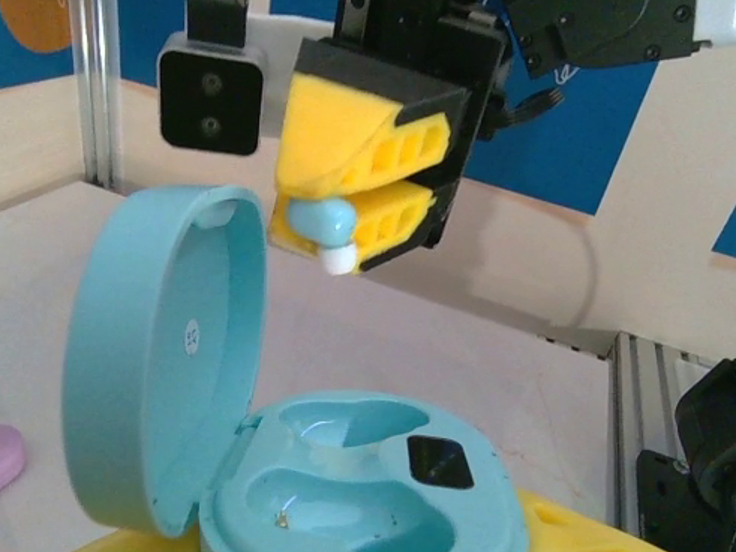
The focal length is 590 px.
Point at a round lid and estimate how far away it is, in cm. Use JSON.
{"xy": [126, 356], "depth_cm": 5.4}
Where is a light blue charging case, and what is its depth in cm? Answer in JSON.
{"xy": [360, 519], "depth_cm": 7.4}
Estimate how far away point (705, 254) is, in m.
0.63
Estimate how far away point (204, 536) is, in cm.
6.5
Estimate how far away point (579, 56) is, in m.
0.25
